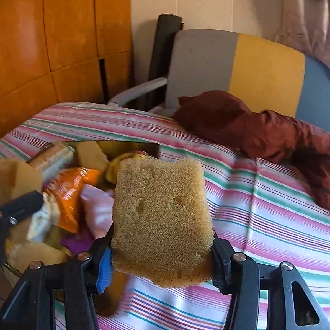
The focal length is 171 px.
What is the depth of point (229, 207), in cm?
26.2
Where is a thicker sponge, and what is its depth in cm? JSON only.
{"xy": [162, 217], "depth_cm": 9.2}
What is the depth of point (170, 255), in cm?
8.2
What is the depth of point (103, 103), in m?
1.152
